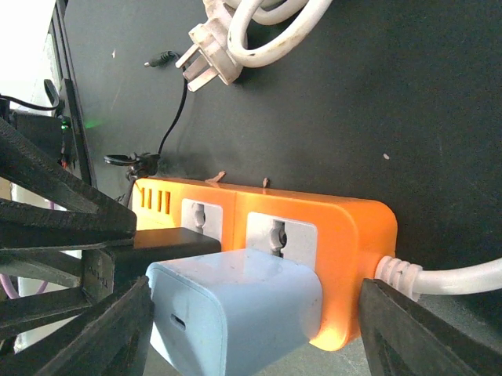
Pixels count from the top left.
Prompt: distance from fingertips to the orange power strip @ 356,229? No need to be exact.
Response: 4 cm

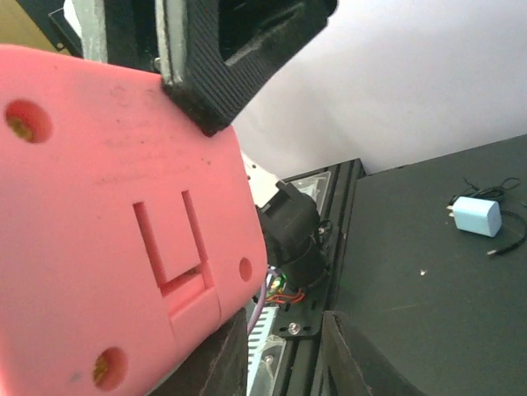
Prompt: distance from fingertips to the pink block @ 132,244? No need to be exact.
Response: 5 cm

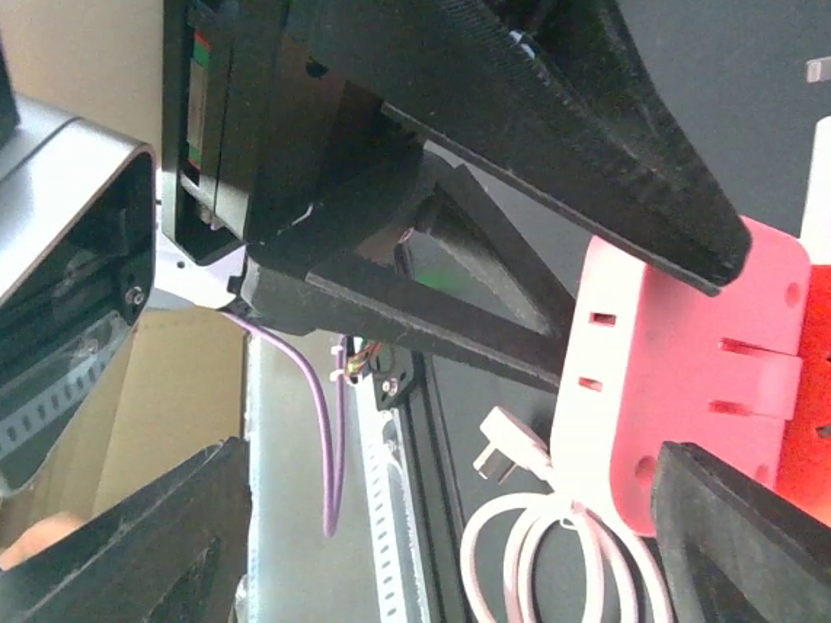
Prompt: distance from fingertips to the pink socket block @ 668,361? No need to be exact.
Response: 5 cm

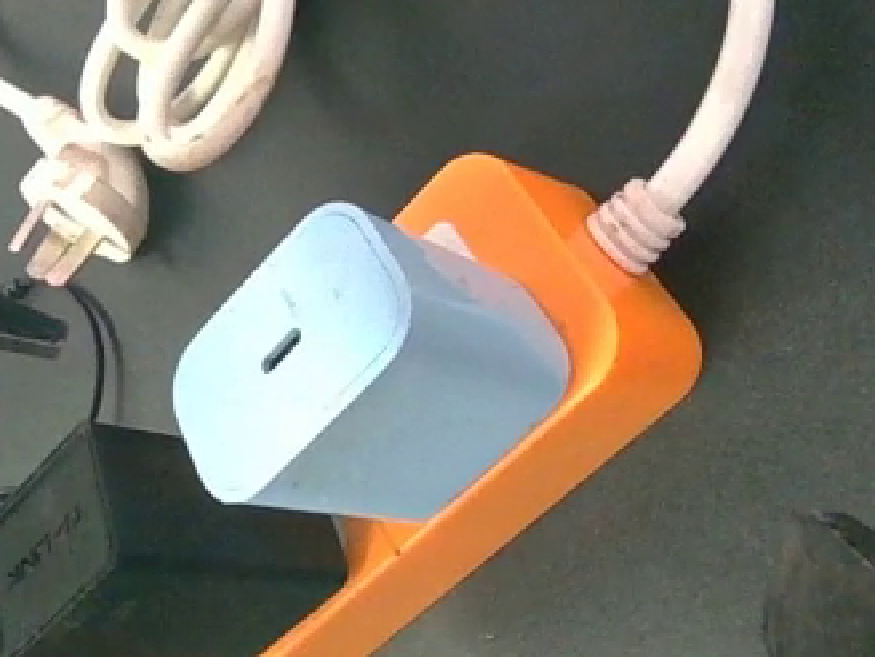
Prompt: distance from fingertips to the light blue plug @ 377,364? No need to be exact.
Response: 4 cm

